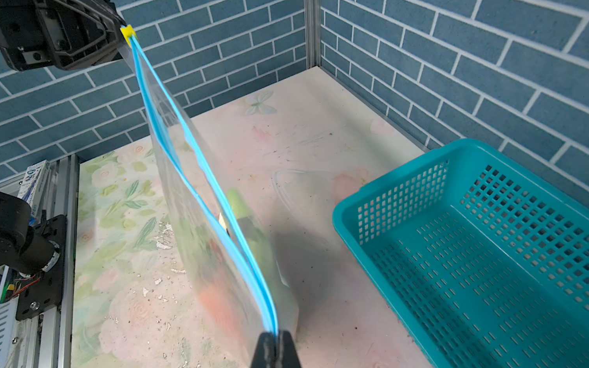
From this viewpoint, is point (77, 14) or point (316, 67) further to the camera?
point (316, 67)

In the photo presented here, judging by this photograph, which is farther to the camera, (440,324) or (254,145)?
(254,145)

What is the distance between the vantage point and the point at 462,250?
431 mm

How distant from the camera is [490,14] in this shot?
404 mm

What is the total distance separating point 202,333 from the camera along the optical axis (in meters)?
0.376

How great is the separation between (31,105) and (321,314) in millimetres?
743

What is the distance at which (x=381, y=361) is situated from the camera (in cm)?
34.6

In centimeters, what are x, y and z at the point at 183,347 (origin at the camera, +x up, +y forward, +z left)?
(-22.4, 36.6, 16.2)

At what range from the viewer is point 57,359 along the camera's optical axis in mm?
369

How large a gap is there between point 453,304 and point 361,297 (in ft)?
0.403

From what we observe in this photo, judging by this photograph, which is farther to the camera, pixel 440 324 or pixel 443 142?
pixel 443 142

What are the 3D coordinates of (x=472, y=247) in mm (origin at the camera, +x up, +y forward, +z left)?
(-93, 433, -274)

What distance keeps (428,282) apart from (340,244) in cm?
13.5

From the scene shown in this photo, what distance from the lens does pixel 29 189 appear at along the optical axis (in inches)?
22.36

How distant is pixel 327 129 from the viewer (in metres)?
0.638

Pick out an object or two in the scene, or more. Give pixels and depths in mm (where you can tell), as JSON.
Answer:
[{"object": "yellow slider", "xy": [129, 31], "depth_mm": 186}, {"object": "teal perforated basket", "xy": [499, 274], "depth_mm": 406}, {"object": "light blue zipper", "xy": [201, 159]}]

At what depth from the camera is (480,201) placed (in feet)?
1.443

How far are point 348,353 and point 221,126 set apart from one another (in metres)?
0.546
